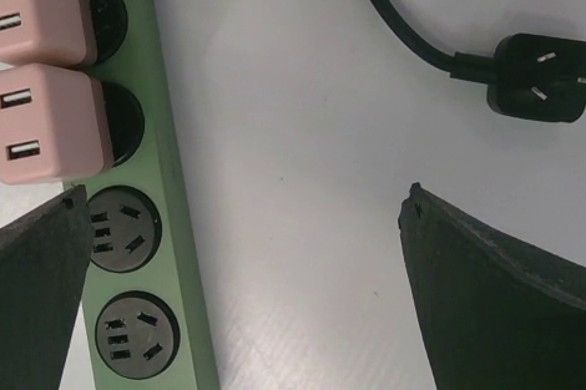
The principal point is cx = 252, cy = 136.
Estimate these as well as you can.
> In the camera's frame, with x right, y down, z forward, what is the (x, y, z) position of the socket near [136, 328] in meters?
(-0.048, 0.080, 0.222)
